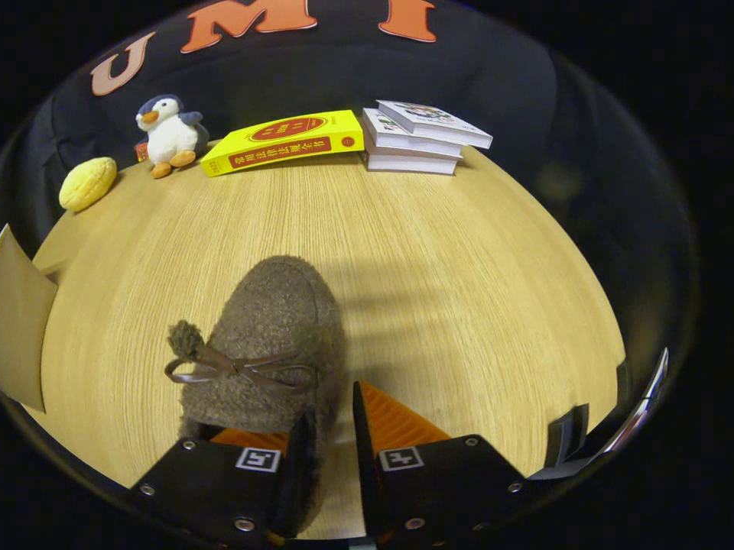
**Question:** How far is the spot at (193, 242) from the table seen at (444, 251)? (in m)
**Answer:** It comes to 0.274m.

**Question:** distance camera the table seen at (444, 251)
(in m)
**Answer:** It's roughly 0.259m from the lens.

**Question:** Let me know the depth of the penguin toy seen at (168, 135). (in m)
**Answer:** 0.285m.

